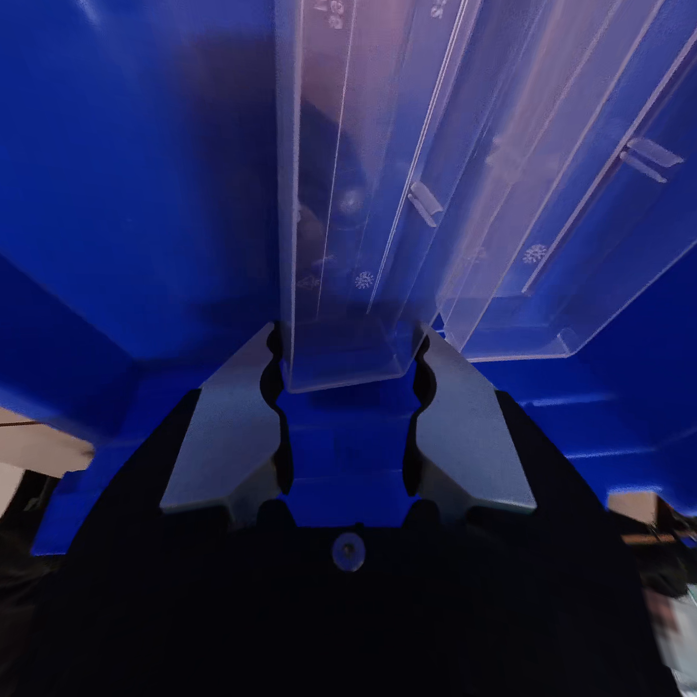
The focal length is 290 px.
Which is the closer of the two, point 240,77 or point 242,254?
point 240,77

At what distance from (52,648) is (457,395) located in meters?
0.09

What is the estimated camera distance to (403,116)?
8.2cm

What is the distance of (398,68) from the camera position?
0.246 ft

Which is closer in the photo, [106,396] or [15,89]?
[15,89]

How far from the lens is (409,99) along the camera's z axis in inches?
3.13

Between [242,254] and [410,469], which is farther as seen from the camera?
[242,254]

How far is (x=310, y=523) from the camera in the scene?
135 millimetres

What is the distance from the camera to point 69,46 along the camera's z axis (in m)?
0.08

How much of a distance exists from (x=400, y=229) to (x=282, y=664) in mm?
112

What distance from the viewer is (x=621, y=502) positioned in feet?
6.89

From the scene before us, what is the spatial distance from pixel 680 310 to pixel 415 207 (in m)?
0.10

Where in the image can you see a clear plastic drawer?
(339,188)

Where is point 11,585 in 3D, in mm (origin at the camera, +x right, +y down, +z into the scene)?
(-622, 437, 540)

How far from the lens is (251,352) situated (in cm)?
10.6

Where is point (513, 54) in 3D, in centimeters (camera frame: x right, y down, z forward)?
(4.0, -7.0, 7.0)

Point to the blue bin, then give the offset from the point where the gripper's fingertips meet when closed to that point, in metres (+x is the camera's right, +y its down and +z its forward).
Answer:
(132, 188), offset (-0.078, -0.043, -0.047)

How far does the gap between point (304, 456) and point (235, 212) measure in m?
0.12

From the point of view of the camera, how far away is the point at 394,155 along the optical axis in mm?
89
